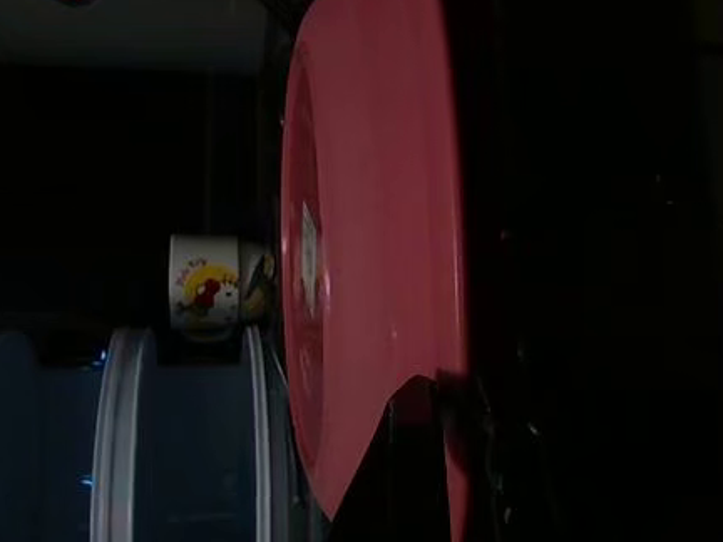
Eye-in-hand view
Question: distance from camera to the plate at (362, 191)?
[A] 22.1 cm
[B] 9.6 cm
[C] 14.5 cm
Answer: C

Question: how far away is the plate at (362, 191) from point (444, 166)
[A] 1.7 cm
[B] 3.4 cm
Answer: B

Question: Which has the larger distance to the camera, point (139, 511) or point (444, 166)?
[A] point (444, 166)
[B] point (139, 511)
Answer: B

